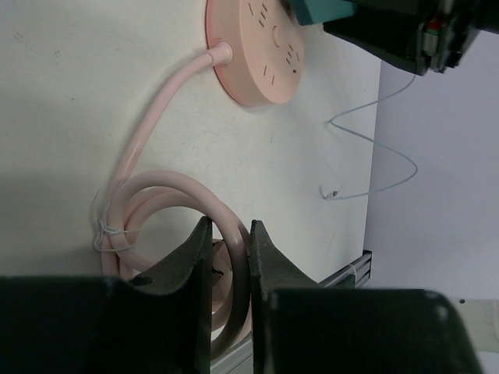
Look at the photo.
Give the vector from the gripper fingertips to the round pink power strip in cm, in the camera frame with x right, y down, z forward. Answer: (1.4, -12.7, 6.0)
